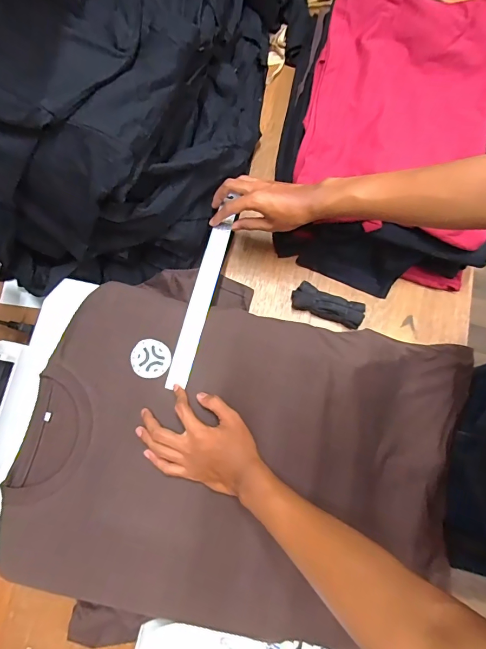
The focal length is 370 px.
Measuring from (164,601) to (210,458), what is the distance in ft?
0.65

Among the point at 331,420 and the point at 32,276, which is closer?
the point at 331,420

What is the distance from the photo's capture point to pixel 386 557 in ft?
1.11

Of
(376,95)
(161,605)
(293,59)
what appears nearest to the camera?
(161,605)

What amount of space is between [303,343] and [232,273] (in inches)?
7.92

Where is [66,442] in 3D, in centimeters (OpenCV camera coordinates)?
(-24.7, 16.6, 51.5)

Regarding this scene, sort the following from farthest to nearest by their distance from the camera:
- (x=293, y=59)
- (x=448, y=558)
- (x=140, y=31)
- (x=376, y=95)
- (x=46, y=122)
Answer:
(x=293, y=59), (x=376, y=95), (x=448, y=558), (x=140, y=31), (x=46, y=122)

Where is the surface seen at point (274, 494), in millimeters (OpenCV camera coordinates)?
(36, 194, 420)

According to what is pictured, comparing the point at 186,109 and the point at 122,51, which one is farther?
the point at 186,109

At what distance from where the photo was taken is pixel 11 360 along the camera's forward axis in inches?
20.61

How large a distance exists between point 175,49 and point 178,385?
16.78 inches

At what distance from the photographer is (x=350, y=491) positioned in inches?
20.43

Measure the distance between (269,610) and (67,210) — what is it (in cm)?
58.9

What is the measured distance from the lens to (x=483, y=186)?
0.39m

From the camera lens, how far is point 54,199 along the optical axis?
0.46 meters

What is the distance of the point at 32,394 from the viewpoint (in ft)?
1.79

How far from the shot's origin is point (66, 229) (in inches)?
20.02

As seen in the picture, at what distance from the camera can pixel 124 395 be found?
0.53 metres

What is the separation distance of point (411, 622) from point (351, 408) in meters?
0.28

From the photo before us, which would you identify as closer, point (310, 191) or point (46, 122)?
point (46, 122)

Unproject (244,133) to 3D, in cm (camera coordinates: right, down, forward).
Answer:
(0.2, -33.7, 64.8)

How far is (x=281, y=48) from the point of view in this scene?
759 mm

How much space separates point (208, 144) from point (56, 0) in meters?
0.23
